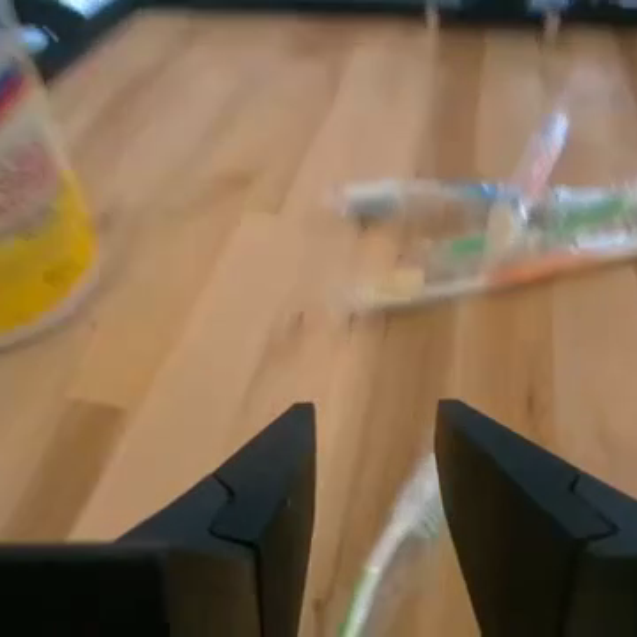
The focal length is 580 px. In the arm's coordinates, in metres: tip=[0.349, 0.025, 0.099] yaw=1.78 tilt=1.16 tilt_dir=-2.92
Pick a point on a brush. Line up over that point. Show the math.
Brush: pixel (390, 552)
Where the gripper would land: (376, 628)
Error right in the picture ≈ 0.006 m
Error up in the picture ≈ 0.025 m
Picture right, in the arm's axes = (cos(yaw), sin(yaw)) = (cos(1.78), sin(1.78)) = (-0.208, 0.978)
Picture up, in the arm's axes = (-sin(yaw), cos(yaw)) = (-0.978, -0.208)
Move = error right × picture right + error up × picture up = 0.006 × (-0.208, 0.978) + 0.025 × (-0.978, -0.208) = (-0.026, 0.001) m
Target = tip + move = (0.349, 0.025) + (-0.026, 0.001) = (0.323, 0.026) m
Distance to move = √((-0.026)² + 0.001²) = 0.026 m
Lined up already (within 0.02 m)? 0.026 ≥ 0.02, so no
